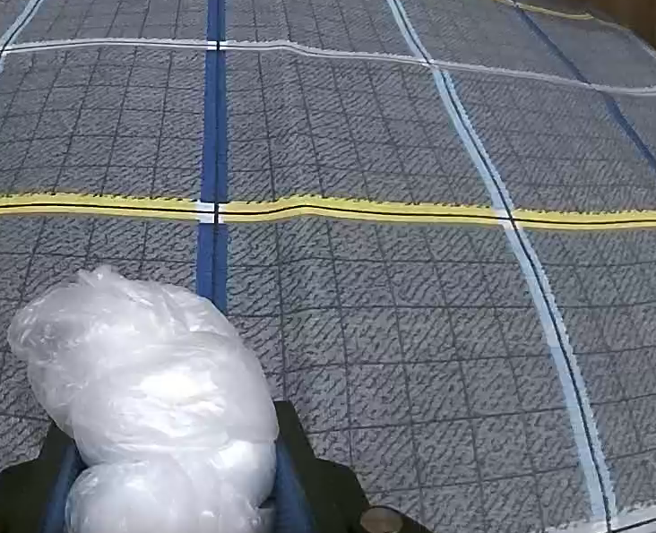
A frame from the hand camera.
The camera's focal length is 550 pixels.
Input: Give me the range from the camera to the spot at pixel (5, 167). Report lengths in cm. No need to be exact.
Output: 17 cm
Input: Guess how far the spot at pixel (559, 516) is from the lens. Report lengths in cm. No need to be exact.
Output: 12 cm
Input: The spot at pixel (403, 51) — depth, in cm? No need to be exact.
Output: 26 cm
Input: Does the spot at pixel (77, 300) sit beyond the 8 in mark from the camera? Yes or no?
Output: No
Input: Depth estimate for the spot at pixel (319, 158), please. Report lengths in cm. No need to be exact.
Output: 19 cm
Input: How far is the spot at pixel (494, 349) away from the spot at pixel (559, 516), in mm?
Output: 50 mm
